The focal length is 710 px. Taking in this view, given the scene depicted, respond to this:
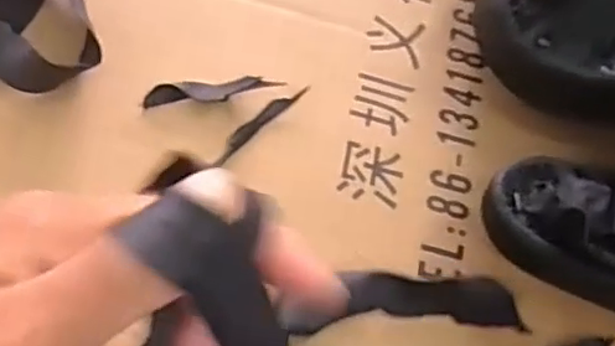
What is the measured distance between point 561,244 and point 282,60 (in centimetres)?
14.4

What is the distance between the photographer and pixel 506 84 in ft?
1.180

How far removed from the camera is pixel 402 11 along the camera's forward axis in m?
0.373

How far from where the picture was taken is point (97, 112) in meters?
0.302

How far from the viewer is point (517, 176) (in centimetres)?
30.7

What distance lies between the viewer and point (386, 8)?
0.371m

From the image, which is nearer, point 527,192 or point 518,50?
point 527,192

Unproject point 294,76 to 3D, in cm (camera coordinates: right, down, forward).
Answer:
(-0.7, -4.5, 33.9)

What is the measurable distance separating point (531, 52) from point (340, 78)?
0.082 meters

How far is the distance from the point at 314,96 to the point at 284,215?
0.063 m

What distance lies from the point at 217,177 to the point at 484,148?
0.739ft

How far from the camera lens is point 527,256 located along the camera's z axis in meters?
0.300

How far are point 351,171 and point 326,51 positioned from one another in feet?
0.206

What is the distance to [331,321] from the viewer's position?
29.0cm

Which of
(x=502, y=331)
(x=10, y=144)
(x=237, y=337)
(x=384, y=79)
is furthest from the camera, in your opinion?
(x=384, y=79)

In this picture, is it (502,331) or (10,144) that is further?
(502,331)

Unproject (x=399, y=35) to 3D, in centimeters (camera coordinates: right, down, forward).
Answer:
(4.3, -6.6, 36.6)

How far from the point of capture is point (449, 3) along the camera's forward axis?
38.3cm

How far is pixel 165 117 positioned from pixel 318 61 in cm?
8.0

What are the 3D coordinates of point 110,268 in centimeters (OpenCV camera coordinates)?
(-3.9, 1.9, 13.6)

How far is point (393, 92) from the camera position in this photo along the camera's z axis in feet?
1.152

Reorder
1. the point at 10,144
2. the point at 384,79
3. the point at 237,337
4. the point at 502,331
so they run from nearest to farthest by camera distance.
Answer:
the point at 237,337
the point at 10,144
the point at 502,331
the point at 384,79

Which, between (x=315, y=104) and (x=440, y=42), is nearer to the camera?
(x=315, y=104)
